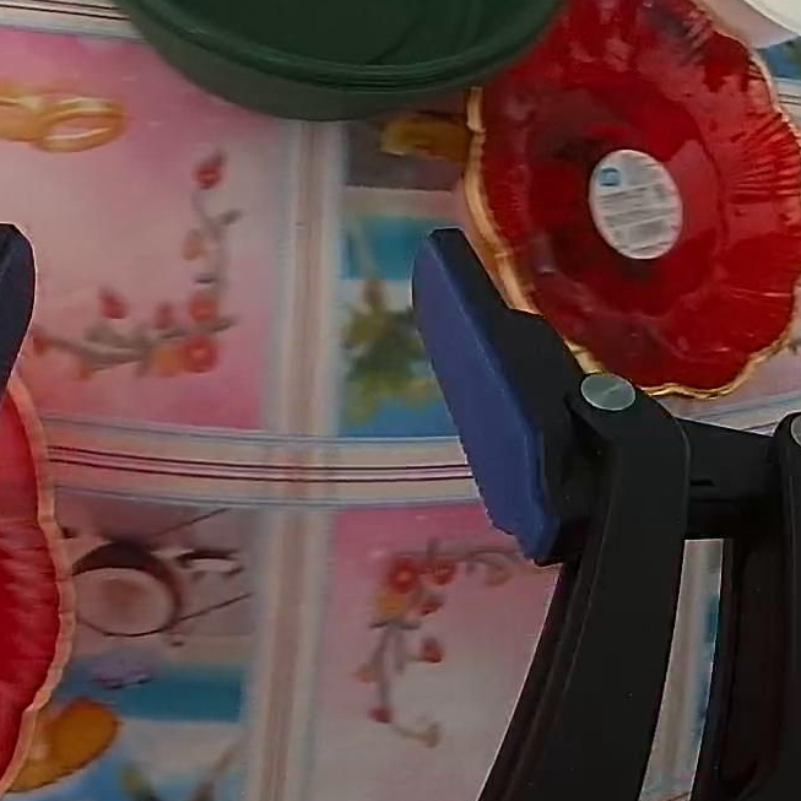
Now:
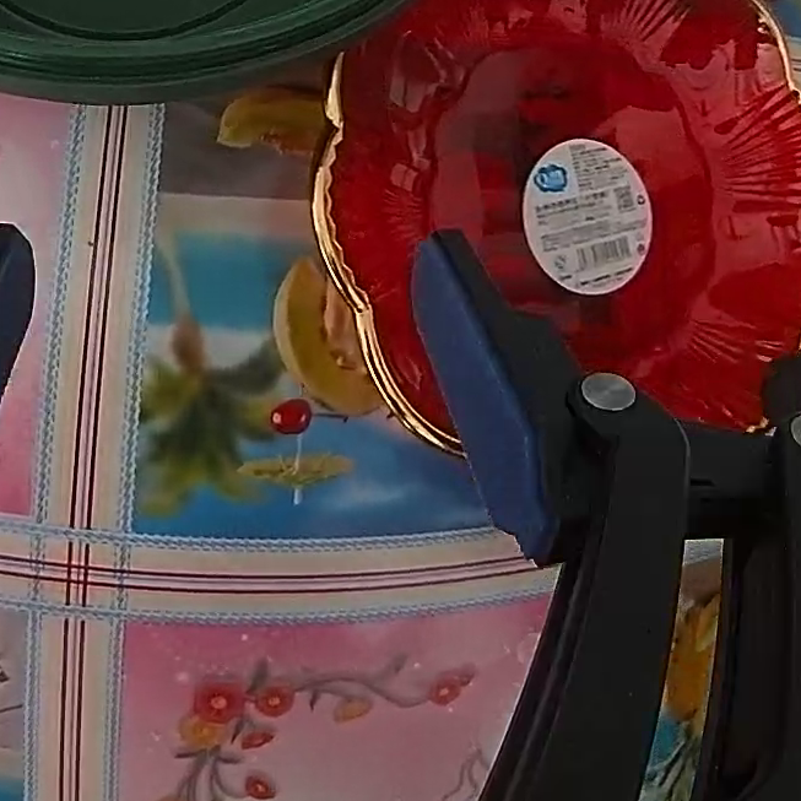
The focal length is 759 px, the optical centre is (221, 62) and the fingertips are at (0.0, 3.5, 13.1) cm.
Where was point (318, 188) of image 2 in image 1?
[470, 177]
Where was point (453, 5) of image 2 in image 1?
[539, 54]
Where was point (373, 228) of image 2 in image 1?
[504, 203]
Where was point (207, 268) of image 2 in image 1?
[385, 239]
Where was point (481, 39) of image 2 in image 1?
[557, 79]
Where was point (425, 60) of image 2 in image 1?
[521, 93]
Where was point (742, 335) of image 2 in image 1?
[747, 295]
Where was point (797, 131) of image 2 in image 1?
[782, 144]
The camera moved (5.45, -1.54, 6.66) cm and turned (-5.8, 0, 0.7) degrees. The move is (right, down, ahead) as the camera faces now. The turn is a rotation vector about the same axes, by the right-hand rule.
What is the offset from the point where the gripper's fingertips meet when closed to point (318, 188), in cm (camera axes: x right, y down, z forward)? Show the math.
Same point in image 1: (470, 177)
Lens distortion: too large to triangulate
Estimated depth ≈ 14.9 cm
Right of the camera = (x − centre x) × depth / focal length = (318 − 221) × 14.9 / 759 = 1.9 cm
Down from the camera = (y − centre y) × depth / focal length = (188 − 62) × 14.9 / 759 = 2.5 cm
Offset = (right, down, depth) − fingertips = (1.9, 2.5, 14.9) − (0.0, 3.5, 13.1) = (1.9, -1.0, 1.8) cm
Is that point where the fingertips would close? no
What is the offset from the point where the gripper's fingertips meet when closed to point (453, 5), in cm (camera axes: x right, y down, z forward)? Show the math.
Same point in image 1: (539, 54)
Lens distortion: too large to triangulate
Estimated depth ≈ 18.4 cm
Right of the camera ≈ 5.8 cm
Down from the camera ≈ -1.4 cm
Offset = (right, down, depth) − fingertips = (5.8, -1.4, 18.4) − (0.0, 3.5, 13.1) = (5.8, -4.9, 5.3) cm
Is that point where the fingertips would close? no
